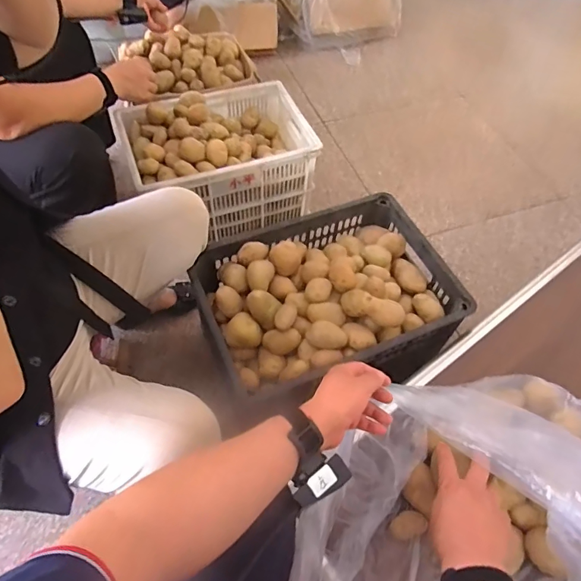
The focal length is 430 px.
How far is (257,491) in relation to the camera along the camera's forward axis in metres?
0.41

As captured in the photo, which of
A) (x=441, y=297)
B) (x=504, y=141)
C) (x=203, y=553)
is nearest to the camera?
(x=203, y=553)

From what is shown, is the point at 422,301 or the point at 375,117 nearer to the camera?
the point at 422,301

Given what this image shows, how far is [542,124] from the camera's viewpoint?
1.75m

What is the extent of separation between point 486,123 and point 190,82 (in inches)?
44.69

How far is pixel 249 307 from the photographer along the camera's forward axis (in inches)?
32.03

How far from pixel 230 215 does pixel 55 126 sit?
19.50 inches

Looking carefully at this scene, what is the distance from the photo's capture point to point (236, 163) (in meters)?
1.11

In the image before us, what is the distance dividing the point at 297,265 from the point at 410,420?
0.38m

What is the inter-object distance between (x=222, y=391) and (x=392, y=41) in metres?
2.02

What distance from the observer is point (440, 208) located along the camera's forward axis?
1438mm

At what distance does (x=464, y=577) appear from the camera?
420 millimetres

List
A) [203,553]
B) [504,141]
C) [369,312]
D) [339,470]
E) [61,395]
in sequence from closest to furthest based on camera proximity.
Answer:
1. [203,553]
2. [339,470]
3. [61,395]
4. [369,312]
5. [504,141]

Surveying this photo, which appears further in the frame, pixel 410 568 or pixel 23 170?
pixel 23 170

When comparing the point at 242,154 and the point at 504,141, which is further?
the point at 504,141

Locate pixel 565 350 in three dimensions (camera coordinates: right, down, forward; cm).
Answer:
(52.8, 11.6, 81.8)

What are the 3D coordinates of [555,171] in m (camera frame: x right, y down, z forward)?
(0.958, -0.427, 1.564)

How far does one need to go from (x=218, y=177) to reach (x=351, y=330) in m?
0.52

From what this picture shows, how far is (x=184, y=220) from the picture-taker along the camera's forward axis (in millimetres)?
781

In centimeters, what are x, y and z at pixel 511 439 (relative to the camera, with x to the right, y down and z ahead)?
(30.4, 20.6, 58.4)

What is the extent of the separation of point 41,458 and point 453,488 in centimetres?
52.7

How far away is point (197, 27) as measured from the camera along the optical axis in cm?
169.2

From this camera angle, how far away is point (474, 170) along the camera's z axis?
153.9 cm
